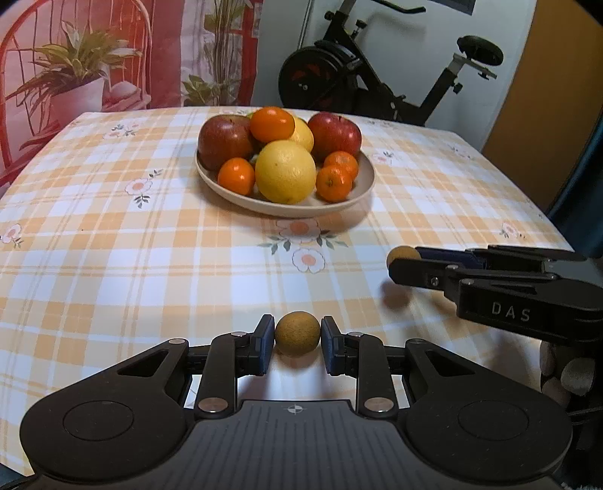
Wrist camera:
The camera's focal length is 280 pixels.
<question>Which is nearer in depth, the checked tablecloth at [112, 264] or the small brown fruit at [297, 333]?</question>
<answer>The small brown fruit</answer>
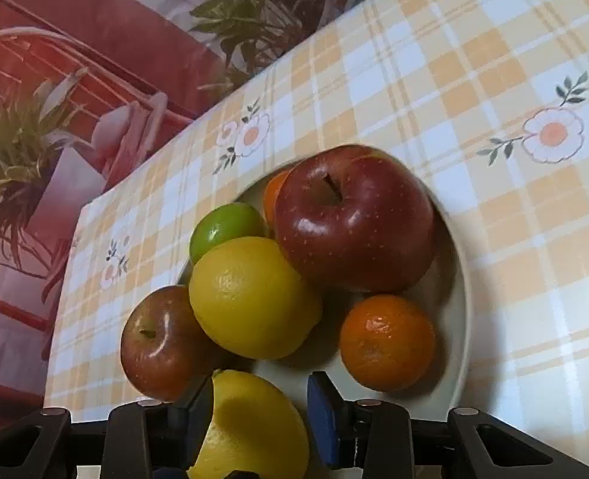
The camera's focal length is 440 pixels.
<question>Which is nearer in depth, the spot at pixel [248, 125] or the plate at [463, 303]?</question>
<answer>The plate at [463, 303]</answer>
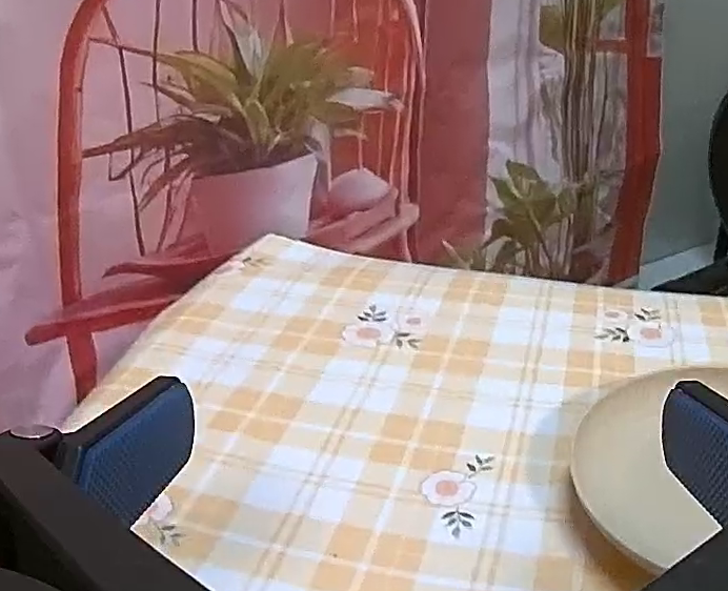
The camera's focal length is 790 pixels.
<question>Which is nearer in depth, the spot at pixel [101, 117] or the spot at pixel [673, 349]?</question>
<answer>The spot at pixel [673, 349]</answer>
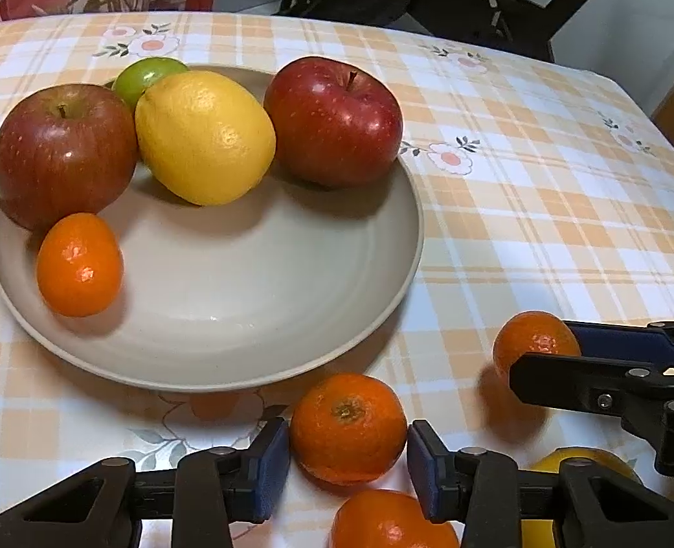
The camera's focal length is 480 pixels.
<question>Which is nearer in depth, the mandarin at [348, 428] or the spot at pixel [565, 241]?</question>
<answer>The mandarin at [348, 428]</answer>
